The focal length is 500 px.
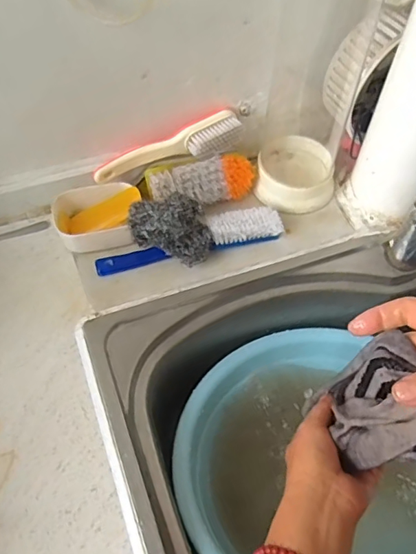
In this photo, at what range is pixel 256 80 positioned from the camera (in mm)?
643

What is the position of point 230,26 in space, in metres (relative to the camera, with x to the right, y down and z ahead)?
(0.026, -0.278, 0.565)

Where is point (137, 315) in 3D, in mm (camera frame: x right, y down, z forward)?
(-80, 44, 562)

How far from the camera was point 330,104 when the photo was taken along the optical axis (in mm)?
636

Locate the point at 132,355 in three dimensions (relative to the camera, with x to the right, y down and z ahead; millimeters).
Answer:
(-82, 85, 538)

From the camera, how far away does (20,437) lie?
491 mm

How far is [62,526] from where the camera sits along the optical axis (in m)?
0.447

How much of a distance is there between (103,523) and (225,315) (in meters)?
0.261

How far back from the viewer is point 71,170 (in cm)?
63.3

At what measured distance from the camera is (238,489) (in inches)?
23.17

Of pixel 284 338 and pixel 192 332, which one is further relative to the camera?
pixel 284 338

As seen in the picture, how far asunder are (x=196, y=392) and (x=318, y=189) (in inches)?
12.02

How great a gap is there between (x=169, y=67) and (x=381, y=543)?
0.598m

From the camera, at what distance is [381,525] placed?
0.559 metres

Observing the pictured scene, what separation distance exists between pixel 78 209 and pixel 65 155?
68 mm

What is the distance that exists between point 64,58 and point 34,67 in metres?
0.033

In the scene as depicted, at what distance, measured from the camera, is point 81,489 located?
466 millimetres

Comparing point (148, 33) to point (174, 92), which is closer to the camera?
point (148, 33)

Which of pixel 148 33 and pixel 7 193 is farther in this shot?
pixel 7 193

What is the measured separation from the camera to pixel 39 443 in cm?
48.8

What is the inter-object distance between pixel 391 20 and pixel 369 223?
23.1 centimetres
